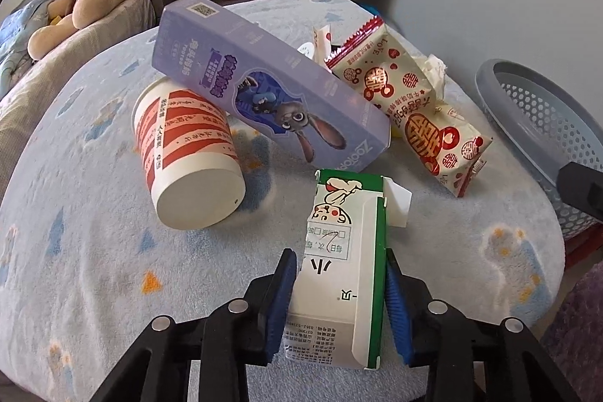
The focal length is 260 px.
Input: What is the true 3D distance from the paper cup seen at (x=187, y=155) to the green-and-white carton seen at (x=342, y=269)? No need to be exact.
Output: 3 inches
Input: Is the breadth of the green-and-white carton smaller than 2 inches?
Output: yes
